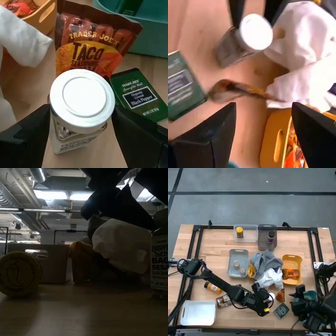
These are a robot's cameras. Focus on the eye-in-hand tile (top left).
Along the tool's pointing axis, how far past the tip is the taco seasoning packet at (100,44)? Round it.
6 cm ahead.
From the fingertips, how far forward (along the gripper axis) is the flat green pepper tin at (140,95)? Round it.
It's 9 cm.
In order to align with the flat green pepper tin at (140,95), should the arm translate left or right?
Looks like right.
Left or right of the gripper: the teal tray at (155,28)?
right
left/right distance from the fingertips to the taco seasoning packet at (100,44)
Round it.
I'd say 3 cm right.
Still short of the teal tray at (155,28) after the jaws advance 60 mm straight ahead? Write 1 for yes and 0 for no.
1
